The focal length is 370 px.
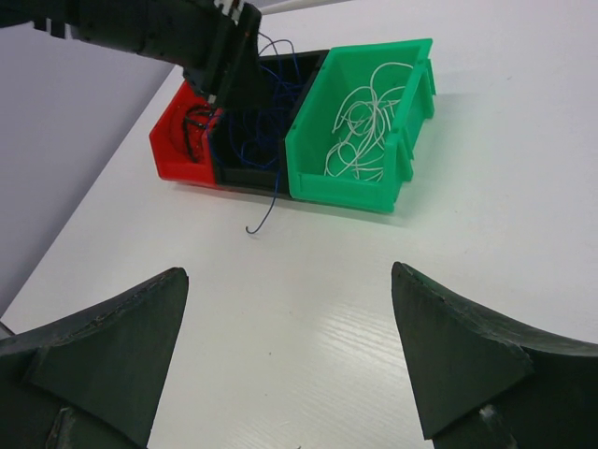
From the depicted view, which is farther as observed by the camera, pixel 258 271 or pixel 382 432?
pixel 258 271

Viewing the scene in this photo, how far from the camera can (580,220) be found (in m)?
0.306

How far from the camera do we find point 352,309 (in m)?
0.352

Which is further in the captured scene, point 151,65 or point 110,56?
point 151,65

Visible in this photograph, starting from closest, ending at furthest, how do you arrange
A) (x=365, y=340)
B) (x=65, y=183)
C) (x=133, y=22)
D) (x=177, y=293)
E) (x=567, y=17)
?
1. (x=177, y=293)
2. (x=133, y=22)
3. (x=365, y=340)
4. (x=567, y=17)
5. (x=65, y=183)

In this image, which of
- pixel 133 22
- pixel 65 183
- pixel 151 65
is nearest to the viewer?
pixel 133 22

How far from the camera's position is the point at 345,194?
375mm

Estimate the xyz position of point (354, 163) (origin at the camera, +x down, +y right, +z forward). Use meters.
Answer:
(-0.074, 0.062, 0.427)

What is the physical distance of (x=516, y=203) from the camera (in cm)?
33.5

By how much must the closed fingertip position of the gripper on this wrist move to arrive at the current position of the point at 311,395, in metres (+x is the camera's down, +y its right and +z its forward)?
(0.131, 0.015, 0.179)

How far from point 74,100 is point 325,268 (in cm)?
56.6

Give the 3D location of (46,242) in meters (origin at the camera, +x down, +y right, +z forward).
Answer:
(0.028, -0.455, 0.652)

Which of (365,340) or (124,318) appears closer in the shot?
(124,318)

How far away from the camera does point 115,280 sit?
51.7cm

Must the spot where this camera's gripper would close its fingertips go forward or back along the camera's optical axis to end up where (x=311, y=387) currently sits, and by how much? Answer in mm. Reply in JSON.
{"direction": "forward", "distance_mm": 182}

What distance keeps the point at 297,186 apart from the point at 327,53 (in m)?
0.168

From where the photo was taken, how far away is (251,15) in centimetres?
31.6

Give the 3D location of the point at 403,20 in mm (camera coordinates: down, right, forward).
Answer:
(-301, 149, 532)

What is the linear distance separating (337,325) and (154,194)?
37.9 cm

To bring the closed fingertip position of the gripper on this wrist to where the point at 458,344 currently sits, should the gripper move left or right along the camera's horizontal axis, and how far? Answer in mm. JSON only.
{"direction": "right", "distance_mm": 43}

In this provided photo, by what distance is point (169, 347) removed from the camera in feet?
0.422

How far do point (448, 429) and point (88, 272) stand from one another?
582mm

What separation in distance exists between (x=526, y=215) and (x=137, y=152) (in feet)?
2.016

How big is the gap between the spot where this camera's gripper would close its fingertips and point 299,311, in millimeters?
234

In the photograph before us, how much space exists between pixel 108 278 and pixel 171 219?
0.123 meters

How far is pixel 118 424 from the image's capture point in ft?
0.305

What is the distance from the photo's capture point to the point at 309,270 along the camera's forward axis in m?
0.392
